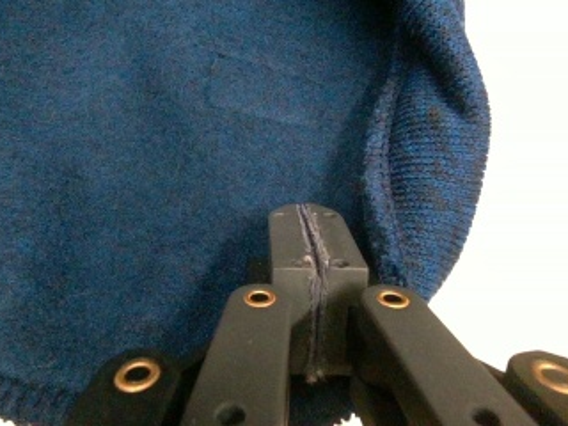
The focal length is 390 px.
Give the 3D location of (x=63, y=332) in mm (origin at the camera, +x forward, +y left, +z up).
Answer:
(89, 53, -29)

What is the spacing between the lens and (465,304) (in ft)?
0.401

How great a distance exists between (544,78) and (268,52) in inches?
4.11

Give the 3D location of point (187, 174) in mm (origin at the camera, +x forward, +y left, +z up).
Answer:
(106, 27, 11)

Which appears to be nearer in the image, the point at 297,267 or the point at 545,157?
the point at 297,267

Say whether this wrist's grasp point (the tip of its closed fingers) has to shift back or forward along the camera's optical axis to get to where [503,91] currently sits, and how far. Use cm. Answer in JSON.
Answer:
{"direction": "forward", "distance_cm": 2.9}

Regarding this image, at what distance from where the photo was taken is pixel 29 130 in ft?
0.319

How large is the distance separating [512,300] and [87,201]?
0.129 metres

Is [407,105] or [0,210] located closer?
[0,210]

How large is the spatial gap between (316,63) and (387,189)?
54 millimetres

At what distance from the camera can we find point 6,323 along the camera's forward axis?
0.086 m

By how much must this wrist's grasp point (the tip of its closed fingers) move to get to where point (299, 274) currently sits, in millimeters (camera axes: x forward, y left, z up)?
(-37, 2, -5)

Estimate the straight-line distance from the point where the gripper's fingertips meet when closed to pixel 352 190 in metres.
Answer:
0.020

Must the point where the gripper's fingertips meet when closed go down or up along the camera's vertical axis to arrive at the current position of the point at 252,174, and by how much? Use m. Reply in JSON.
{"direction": "up", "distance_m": 0.019}

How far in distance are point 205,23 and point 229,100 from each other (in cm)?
2.7

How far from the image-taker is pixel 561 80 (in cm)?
14.8

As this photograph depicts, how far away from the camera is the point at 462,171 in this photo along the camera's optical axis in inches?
3.91

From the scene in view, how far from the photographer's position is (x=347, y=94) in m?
0.128

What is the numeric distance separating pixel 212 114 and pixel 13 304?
71 mm

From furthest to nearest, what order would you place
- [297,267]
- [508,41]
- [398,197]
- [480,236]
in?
[508,41], [480,236], [398,197], [297,267]

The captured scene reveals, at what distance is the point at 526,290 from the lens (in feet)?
0.411

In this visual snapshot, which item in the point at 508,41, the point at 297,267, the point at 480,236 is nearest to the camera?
the point at 297,267

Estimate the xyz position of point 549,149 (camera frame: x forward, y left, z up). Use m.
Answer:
(0.139, -0.094, 0.022)

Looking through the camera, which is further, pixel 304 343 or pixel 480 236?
pixel 480 236

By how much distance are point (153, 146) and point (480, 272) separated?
10.8 cm

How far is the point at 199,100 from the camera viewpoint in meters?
0.113

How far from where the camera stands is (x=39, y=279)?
91mm
